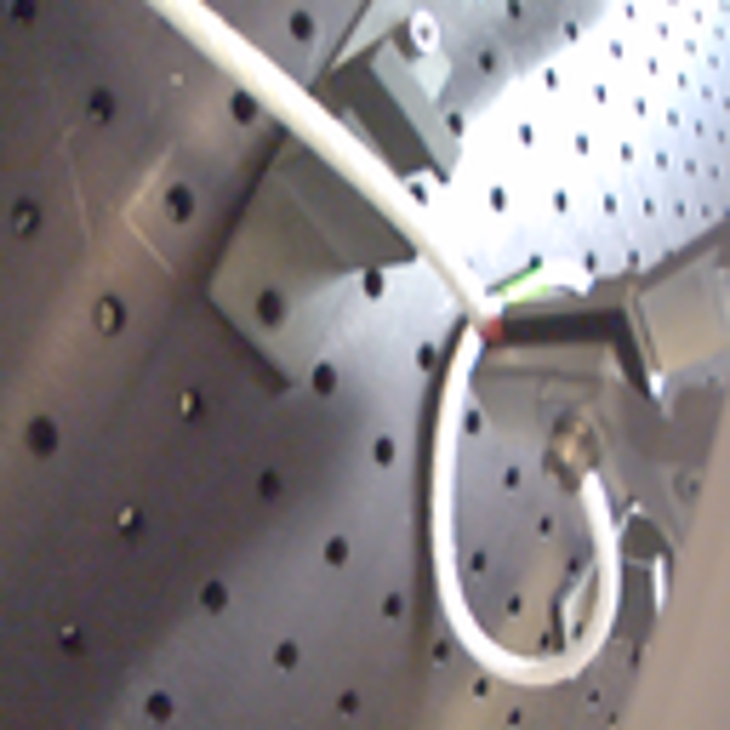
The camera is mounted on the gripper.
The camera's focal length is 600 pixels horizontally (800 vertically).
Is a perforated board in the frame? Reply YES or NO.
YES
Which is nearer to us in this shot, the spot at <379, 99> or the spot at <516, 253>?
spot at <379, 99>
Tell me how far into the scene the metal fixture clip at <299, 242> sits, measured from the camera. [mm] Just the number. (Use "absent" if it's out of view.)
143
